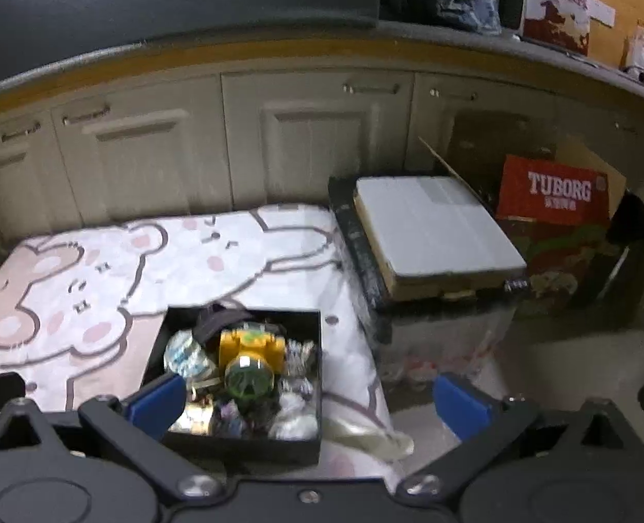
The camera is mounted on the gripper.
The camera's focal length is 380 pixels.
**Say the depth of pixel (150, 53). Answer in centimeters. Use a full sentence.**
The camera is separated from pixel (150, 53) by 52.2 cm.

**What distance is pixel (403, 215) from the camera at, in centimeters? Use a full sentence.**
Looking through the camera, pixel (403, 215) is about 54.6 cm away.

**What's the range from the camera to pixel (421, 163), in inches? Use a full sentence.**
The z-distance from the camera to pixel (421, 163) is 29.9 in.

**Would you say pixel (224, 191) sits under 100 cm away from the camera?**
Yes

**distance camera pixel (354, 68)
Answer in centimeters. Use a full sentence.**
The z-distance from the camera to pixel (354, 68) is 62.2 cm.

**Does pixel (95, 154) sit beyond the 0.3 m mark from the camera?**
Yes

